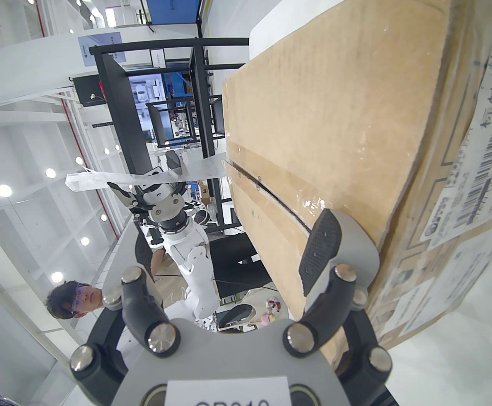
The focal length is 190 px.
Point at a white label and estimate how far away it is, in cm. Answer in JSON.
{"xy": [258, 391], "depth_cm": 4.8}
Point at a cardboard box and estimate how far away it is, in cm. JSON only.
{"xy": [385, 79], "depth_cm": 6.2}
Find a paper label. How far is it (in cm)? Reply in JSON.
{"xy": [407, 305], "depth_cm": 11.1}
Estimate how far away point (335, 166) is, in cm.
9.5
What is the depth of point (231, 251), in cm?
105.6
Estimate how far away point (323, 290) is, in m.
0.072
